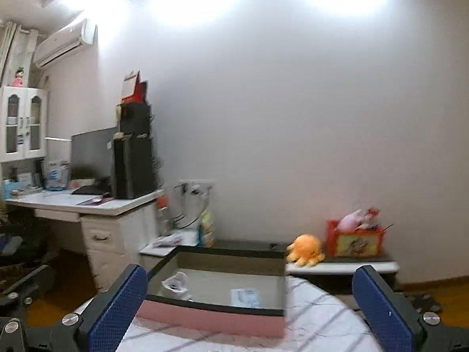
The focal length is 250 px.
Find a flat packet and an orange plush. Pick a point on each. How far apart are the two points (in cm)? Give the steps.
Flat packet: at (247, 297), depth ~ 42.1 cm
Orange plush: at (305, 249), depth ~ 124.8 cm
Offset across the image ~ 31.6 cm
Depth offset = 124.8 - 42.1 = 82.7 cm
Straight-line distance = sqrt(offset across the image**2 + depth offset**2) = sqrt(31.6**2 + 82.7**2) = 88.5 cm
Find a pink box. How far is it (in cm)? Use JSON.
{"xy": [213, 317], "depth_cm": 36.1}
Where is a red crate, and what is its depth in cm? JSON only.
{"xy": [355, 241], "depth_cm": 127.6}
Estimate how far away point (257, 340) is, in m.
0.350
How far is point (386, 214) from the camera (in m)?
1.423
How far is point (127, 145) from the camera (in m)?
1.258
